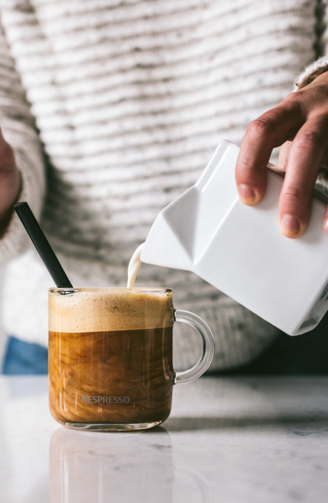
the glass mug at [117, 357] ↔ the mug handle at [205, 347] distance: 74 millimetres
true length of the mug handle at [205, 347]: 45 millimetres
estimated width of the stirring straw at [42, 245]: 9 millimetres
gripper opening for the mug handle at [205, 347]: 32 millimetres
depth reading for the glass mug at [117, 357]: 505 millimetres
